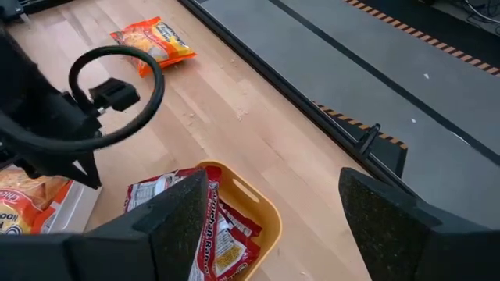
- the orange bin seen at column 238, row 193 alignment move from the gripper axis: 2.6 centimeters left, then 14.6 centimeters down
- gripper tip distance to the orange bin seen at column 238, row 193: 26.5 centimeters
